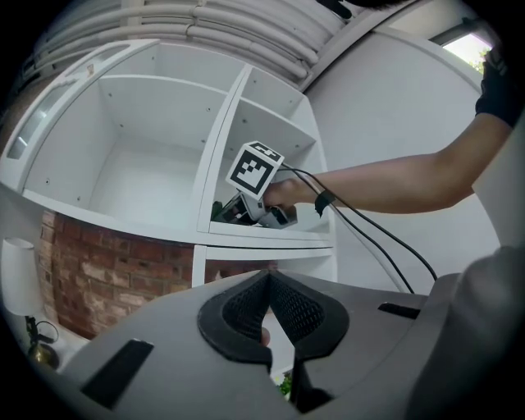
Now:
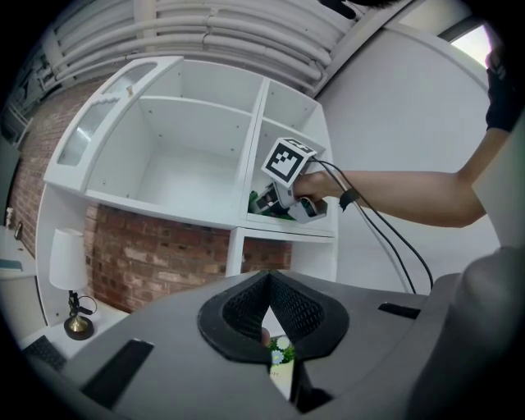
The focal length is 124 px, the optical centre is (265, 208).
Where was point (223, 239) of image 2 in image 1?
[193, 252]
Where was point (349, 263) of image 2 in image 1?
[341, 270]
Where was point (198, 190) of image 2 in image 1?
[160, 192]
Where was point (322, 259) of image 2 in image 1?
[318, 275]
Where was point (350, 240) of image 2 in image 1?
[341, 245]
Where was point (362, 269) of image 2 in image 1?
[356, 276]
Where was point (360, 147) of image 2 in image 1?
[348, 145]
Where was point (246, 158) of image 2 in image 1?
[213, 141]
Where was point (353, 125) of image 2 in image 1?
[340, 123]
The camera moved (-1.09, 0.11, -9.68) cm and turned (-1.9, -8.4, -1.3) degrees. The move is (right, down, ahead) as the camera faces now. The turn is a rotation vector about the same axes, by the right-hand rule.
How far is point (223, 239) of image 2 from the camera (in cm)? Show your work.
Match in image 1: (193, 252)
Lens distortion: too large to triangulate
Depth by eye ≈ 50.5 cm
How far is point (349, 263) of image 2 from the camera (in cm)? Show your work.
Match in image 1: (341, 270)
Lens distortion: too large to triangulate
Depth by eye ≈ 58.5 cm
